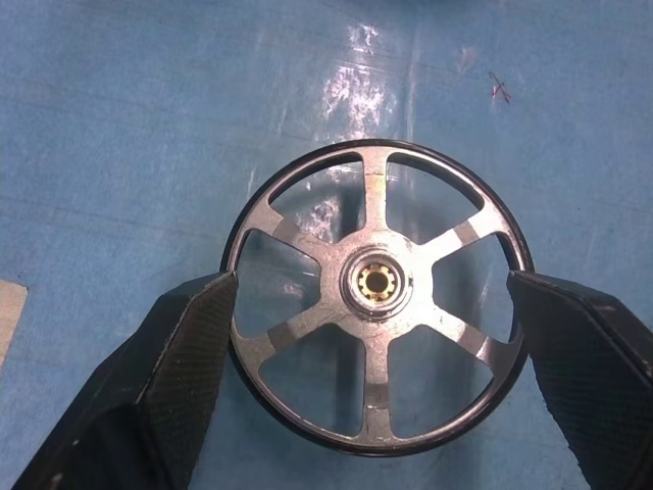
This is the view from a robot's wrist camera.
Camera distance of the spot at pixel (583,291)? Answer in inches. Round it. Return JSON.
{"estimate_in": 3}
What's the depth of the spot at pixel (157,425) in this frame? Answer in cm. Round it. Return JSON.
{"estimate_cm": 6}
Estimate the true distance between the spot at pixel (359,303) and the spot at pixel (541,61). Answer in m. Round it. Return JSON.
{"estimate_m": 0.13}
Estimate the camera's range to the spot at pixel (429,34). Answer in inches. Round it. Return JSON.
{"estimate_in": 6}
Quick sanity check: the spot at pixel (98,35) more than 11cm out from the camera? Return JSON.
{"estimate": true}
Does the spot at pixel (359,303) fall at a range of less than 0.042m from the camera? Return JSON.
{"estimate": false}
